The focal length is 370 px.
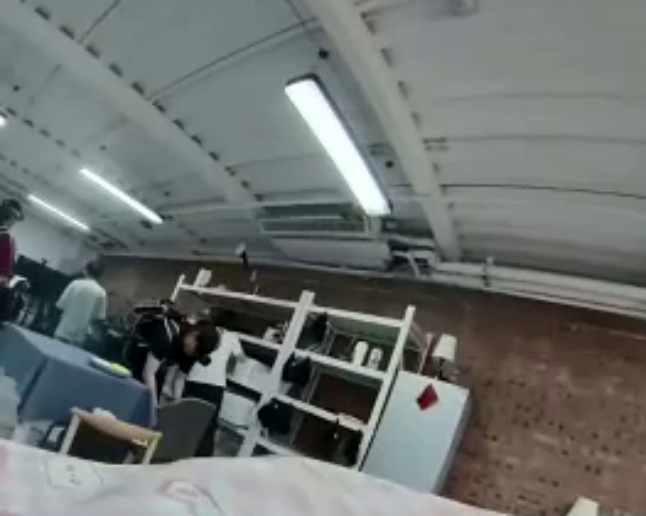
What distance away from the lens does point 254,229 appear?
14.956ft

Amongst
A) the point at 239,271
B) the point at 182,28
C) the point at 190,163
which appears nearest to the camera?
the point at 182,28

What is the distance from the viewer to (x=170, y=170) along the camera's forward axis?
3.920m

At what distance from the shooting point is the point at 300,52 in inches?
87.64

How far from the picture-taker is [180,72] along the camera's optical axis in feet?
8.384

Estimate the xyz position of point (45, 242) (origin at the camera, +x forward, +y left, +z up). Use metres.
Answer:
(4.329, 3.834, 0.408)

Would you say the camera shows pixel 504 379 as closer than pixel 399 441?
No

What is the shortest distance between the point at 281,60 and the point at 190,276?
10.287 feet

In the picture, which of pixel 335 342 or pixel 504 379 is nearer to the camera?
pixel 504 379

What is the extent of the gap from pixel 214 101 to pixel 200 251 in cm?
245.9

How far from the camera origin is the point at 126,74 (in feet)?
8.749

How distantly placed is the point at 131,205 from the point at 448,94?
3653mm

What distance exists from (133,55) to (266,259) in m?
2.802

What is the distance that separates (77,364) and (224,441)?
2.258 meters

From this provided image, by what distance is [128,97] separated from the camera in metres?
2.822

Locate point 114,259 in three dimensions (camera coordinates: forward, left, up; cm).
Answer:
(492.5, 303.5, 8.8)

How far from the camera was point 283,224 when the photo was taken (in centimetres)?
391.3

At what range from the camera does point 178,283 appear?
4471 mm

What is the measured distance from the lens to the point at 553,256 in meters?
3.177

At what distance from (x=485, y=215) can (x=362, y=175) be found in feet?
3.905

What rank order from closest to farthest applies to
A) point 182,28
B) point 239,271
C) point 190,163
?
point 182,28 < point 190,163 < point 239,271

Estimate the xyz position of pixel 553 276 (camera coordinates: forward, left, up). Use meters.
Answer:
(2.814, -1.775, -0.076)
